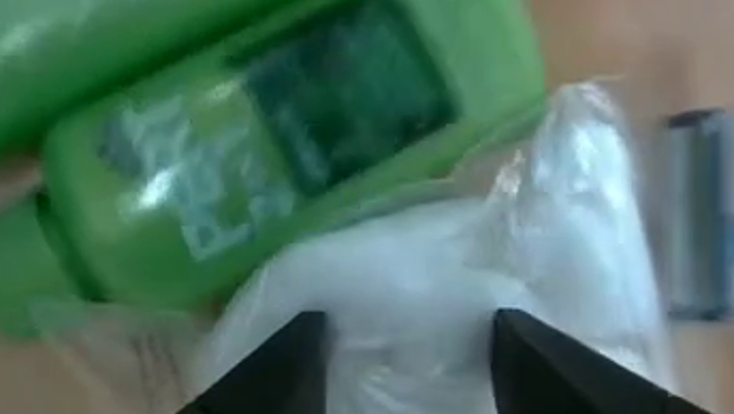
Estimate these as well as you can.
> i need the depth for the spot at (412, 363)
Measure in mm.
~118 mm.
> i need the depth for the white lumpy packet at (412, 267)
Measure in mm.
~117 mm.
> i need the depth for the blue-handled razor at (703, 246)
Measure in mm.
~128 mm.
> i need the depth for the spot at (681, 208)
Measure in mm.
~131 mm.
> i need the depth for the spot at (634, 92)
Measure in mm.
~142 mm.
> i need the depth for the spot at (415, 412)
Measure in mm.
~119 mm.
